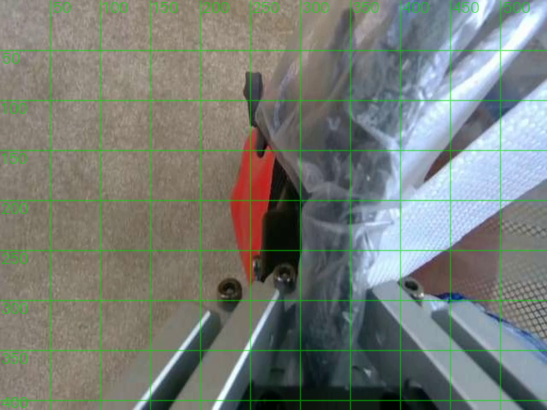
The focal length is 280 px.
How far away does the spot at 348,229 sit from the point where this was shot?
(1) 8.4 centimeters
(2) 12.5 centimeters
1
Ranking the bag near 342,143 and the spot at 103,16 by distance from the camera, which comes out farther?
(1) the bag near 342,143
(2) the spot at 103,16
2
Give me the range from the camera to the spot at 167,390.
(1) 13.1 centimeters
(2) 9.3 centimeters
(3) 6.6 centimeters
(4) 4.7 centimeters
3
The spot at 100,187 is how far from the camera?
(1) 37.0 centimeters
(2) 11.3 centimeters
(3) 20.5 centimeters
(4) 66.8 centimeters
1
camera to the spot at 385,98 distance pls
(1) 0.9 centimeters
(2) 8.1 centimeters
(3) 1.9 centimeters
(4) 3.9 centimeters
2
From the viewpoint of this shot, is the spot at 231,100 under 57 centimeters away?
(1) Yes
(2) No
1
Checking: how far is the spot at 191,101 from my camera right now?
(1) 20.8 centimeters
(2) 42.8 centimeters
2
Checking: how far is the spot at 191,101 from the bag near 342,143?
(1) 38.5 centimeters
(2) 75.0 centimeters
1
